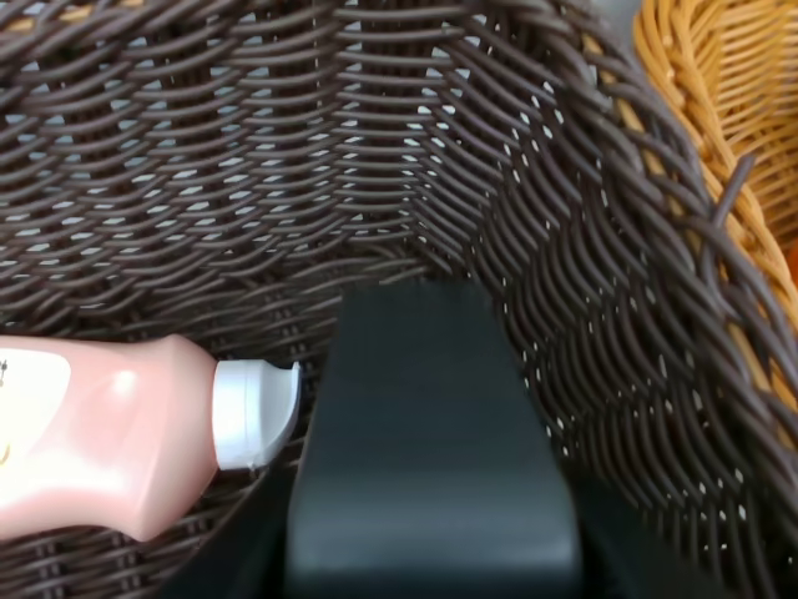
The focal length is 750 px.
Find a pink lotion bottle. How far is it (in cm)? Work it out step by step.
Position in the image: (117, 431)
Edges: (150, 342), (150, 538)
Size in pixels = 538 - 342 = 196 px
Actual size ≈ 4.7 cm
Distance from the camera = focal length * actual size / size in pixels = 750 * 4.7 / 196 = 18.0 cm
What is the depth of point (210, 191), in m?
0.20
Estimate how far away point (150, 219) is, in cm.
19.8
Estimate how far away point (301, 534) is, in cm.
8.3
